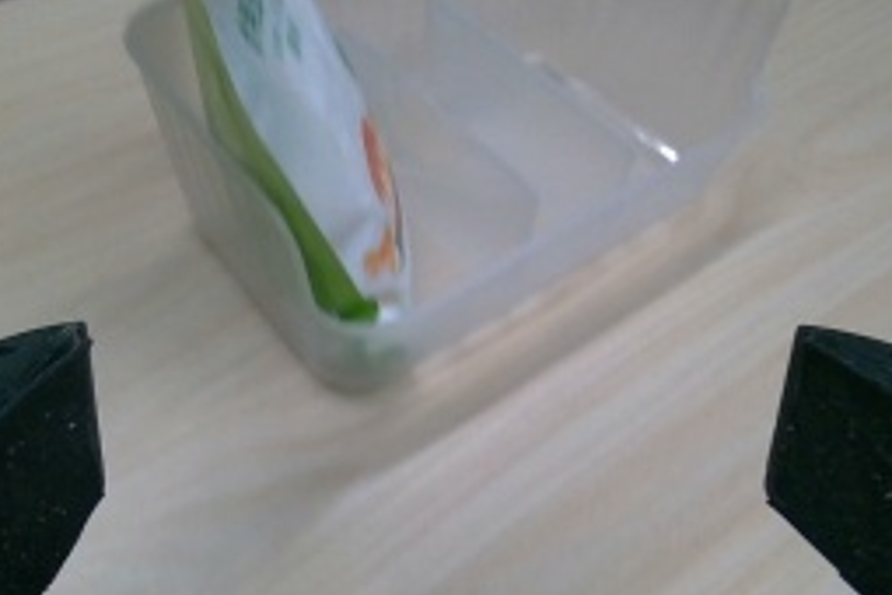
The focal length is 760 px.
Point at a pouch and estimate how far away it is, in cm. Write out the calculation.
Position in the image: (288, 103)
Endpoints: (240, 147), (359, 87)
Size in the image = sqrt((359 - 240)**2 + (147 - 87)**2) = 133 px
Physical size ~ 4.1 cm
Distance from the camera = focal length * physical size / size in the image = 760 * 4.1 / 133 = 23.4 cm
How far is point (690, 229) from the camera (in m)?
0.345
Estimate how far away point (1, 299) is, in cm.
31.0
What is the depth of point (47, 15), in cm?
42.8
